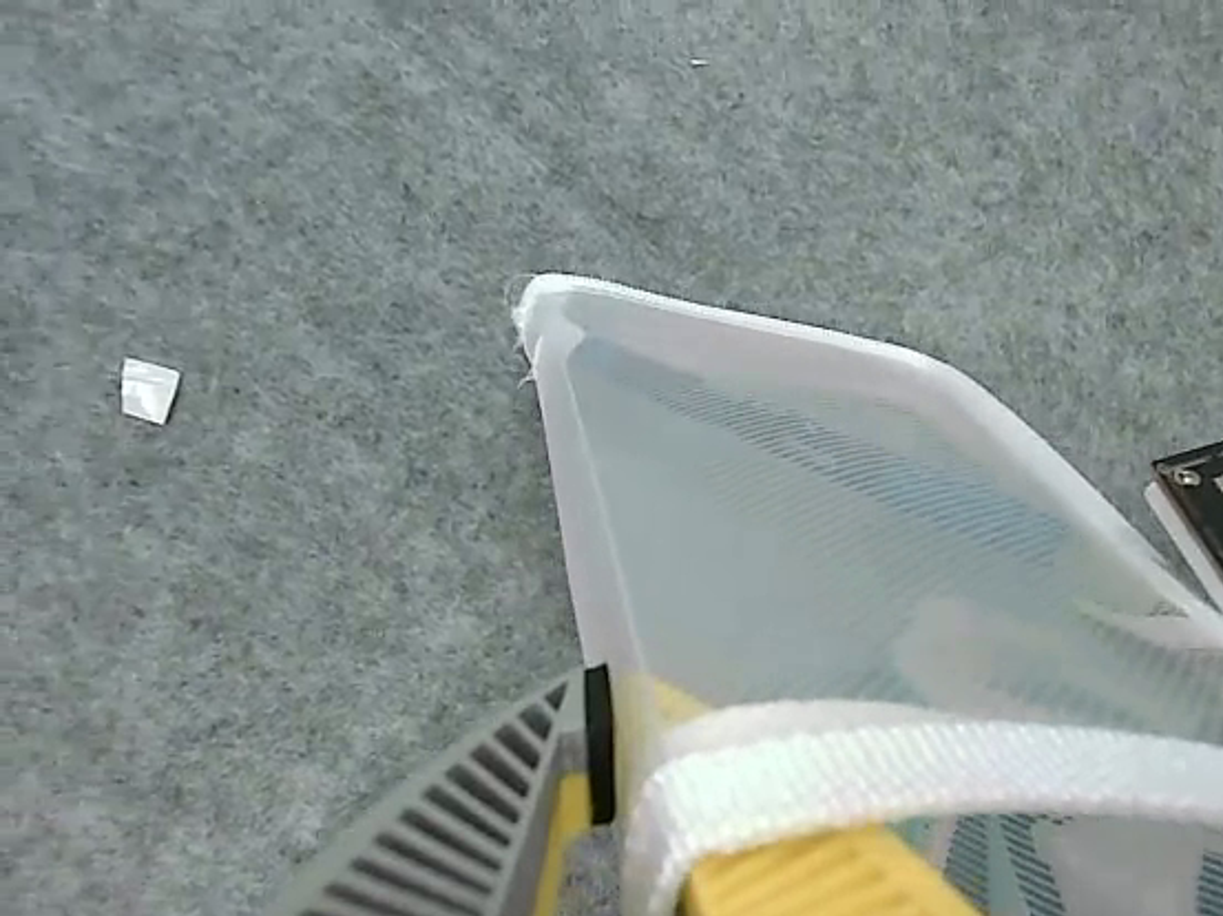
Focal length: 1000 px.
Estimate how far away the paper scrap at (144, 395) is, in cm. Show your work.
True size ≈ 1.4 cm
Edges: (139, 419), (153, 363)
Apparent size = √((153 − 139)² + (419 − 363)²) = 58 px
Depth = focal length × true size / apparent size = 1000 × 1.4 / 58 = 24.1 cm
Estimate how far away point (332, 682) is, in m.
0.259
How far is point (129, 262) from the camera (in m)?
0.254
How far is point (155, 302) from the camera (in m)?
0.255
